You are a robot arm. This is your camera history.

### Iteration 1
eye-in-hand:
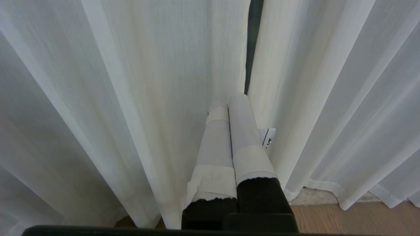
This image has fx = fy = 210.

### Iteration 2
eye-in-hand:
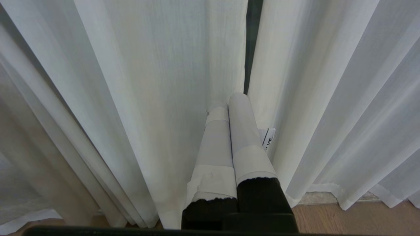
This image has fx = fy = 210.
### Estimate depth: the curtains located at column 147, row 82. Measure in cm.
approximately 41.9 centimetres

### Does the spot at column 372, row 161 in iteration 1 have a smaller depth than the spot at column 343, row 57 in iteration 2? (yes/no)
no

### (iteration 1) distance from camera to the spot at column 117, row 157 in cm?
approximately 59.1 centimetres

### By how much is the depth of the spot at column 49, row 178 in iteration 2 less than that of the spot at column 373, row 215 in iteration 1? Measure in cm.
26.2 centimetres

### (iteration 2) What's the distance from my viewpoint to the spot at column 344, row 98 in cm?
approximately 50.6 centimetres

